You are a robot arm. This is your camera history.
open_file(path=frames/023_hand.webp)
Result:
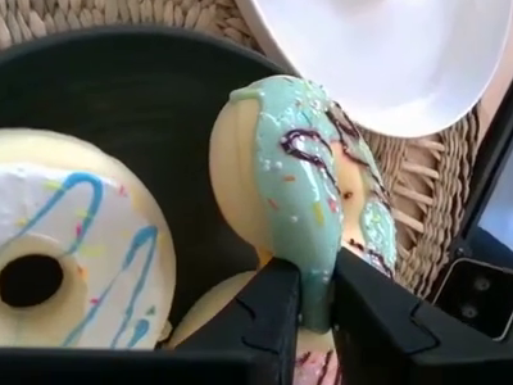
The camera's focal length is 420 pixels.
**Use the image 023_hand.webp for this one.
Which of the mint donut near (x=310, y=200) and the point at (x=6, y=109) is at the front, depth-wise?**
The mint donut near (x=310, y=200)

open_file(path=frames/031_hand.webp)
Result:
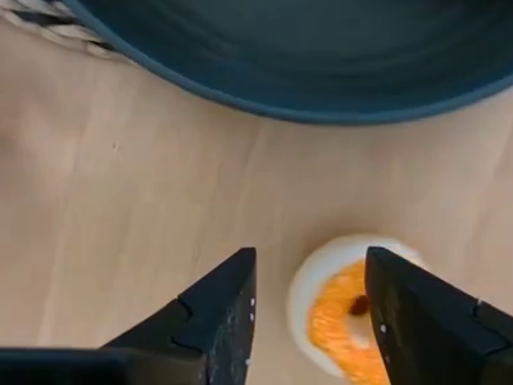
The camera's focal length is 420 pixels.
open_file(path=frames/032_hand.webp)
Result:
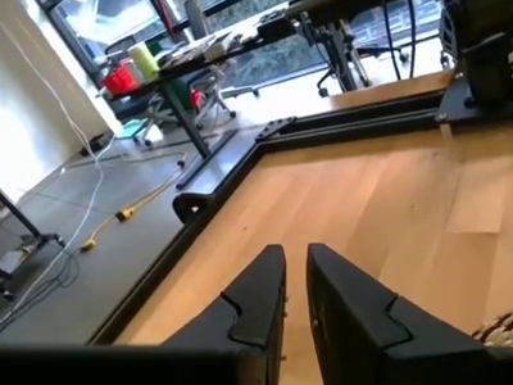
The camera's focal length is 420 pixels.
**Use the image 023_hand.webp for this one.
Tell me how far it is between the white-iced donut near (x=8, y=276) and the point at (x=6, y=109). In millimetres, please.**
Roughly 45 millimetres

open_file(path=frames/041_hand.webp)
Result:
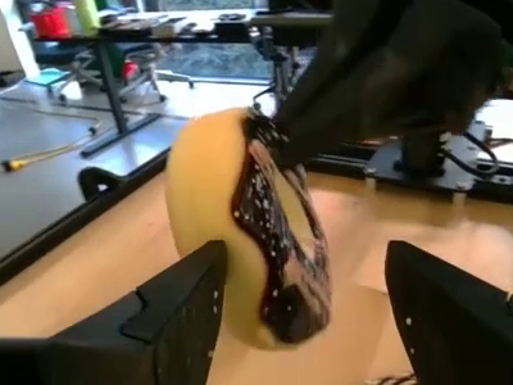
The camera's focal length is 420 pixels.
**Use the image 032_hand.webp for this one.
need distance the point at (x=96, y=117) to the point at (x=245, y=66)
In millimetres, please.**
Roughly 2101 millimetres

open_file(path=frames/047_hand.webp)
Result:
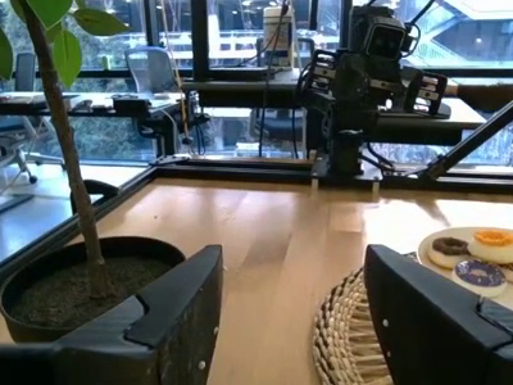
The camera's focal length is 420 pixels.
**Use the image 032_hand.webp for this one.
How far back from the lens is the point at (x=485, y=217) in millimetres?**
Roughly 383 millimetres

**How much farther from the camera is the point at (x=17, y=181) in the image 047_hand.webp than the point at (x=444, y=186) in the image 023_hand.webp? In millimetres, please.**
3705 millimetres

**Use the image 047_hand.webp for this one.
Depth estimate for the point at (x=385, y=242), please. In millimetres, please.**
Roughly 548 millimetres

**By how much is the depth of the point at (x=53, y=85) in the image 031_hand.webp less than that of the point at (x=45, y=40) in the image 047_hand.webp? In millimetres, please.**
87 millimetres

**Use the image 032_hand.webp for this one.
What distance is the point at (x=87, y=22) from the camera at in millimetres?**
Roughly 4605 millimetres

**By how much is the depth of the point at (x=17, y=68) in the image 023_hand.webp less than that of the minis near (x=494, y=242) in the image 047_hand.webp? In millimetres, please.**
317 millimetres

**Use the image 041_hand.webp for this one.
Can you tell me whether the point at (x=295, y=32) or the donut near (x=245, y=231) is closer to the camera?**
The donut near (x=245, y=231)

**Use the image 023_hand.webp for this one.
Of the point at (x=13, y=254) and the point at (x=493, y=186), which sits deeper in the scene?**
The point at (x=493, y=186)

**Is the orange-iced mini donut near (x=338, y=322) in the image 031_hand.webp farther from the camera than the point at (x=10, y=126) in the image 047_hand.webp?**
No

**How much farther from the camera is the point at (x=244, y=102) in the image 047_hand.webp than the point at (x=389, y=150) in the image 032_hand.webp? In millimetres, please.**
580 millimetres

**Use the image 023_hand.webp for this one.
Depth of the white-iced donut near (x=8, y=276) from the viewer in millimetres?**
Roughly 106 millimetres

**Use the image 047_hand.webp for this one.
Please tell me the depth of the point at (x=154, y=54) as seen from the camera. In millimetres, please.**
Roughly 2966 millimetres

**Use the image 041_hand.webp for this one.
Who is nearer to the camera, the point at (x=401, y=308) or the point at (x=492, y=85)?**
The point at (x=401, y=308)

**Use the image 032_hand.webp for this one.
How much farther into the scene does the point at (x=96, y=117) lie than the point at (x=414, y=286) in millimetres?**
Roughly 4890 millimetres

